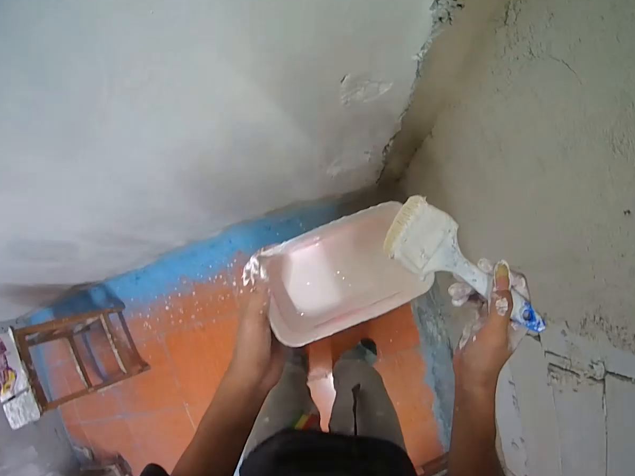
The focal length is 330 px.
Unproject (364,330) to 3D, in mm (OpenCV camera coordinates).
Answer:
(186, 373, 1269)

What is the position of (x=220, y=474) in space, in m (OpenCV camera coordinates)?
(-0.128, 0.277, 0.306)

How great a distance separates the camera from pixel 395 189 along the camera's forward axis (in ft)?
4.13

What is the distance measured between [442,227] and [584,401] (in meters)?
0.54

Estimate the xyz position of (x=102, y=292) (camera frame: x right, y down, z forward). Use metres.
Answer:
(-1.148, 0.239, 1.436)

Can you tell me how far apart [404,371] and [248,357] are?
1.09m

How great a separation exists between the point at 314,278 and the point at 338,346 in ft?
3.12

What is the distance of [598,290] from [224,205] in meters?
0.99

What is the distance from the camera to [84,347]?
1.31 metres

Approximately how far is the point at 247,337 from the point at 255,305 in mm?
34

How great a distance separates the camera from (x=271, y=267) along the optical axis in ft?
1.35

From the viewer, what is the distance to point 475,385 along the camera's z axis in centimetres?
27.1

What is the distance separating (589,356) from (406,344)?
2.887 feet

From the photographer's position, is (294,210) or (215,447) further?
(294,210)

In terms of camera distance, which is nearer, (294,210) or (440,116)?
(440,116)

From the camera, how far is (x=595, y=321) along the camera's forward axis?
38.2 centimetres

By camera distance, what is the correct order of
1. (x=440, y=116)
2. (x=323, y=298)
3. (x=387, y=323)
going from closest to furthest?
(x=323, y=298) → (x=440, y=116) → (x=387, y=323)

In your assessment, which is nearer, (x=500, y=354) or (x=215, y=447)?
(x=500, y=354)

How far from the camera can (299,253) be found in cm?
41.3

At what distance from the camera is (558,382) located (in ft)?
1.70

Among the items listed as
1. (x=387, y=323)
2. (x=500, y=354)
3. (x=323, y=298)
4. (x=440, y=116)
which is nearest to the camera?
(x=500, y=354)

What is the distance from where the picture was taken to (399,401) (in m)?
1.21

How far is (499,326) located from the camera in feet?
0.81
